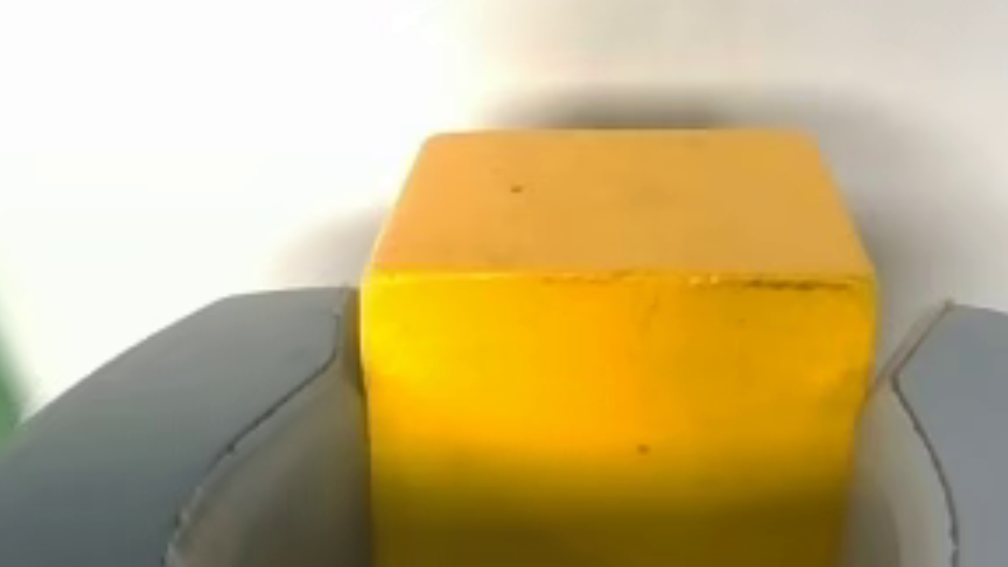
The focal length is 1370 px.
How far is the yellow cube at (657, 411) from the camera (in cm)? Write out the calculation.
Physical size ≈ 3.7 cm
Edges: (369, 411), (855, 411)
Apparent size = 855 - 369 = 486 px
Distance = focal length · physical size / apparent size = 1370 · 3.7 / 486 = 10.4 cm
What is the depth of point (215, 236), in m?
0.192
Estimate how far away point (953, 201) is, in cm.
17.8
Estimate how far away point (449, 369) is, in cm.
10.5
